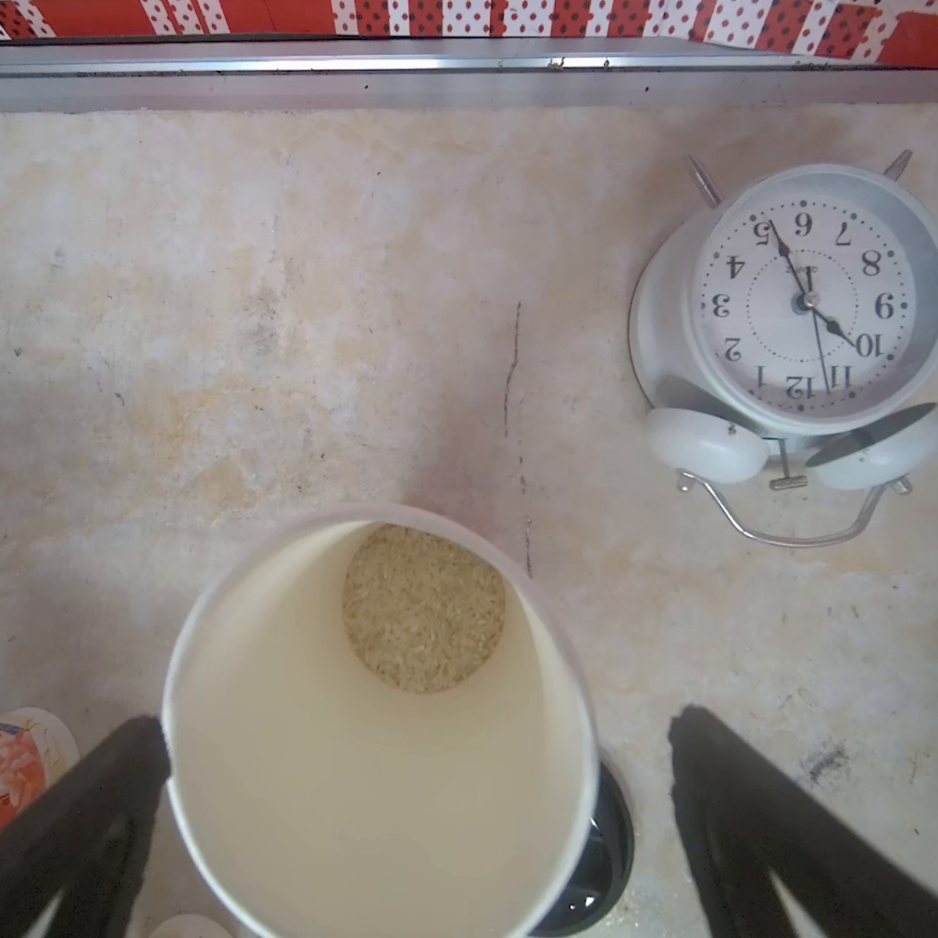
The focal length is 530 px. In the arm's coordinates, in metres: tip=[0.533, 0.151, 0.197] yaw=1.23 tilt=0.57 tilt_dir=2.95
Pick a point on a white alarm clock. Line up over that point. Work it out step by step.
White alarm clock: pixel (793, 295)
Where the gripper would land: (447, 603)
Gap right in the image: about 0.147 m
Gap up in the image: about 0.129 m
Image right, in the arm's axes = (cos(yaw), sin(yaw)) = (cos(1.23), sin(1.23)) = (0.334, 0.942)
Image up, in the arm's axes = (-sin(yaw), cos(yaw)) = (-0.942, 0.334)
Move = gap right * image right + gap up * image up = 0.147 * (0.334, 0.942) + 0.129 * (-0.942, 0.334) = (-0.072, 0.182) m
Target = tip + move = (0.533, 0.151) + (-0.072, 0.182) = (0.461, 0.333) m
Distance to move = sqrt((-0.072)^2 + 0.182^2) = 0.196 m
Lined up to begin with (within 0.02 m)? 0.196 >= 0.02, so no
